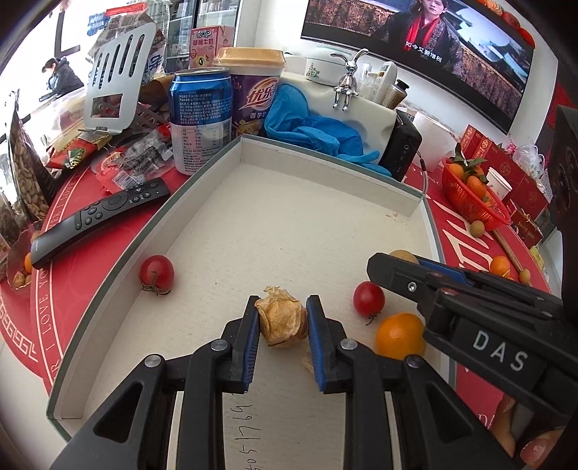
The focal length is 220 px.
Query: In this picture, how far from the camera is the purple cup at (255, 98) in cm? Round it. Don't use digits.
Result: twenty centimetres
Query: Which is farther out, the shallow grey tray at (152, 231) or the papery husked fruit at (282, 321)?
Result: the shallow grey tray
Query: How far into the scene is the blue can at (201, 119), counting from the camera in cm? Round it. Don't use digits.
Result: seventeen centimetres
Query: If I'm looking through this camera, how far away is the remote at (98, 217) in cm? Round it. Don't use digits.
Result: fourteen centimetres
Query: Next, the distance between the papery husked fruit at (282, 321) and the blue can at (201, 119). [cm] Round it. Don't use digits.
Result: eighteen centimetres
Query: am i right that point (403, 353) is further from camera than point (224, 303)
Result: no
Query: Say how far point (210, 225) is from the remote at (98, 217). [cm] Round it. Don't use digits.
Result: eleven centimetres
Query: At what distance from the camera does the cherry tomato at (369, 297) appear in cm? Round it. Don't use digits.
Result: thirteen centimetres
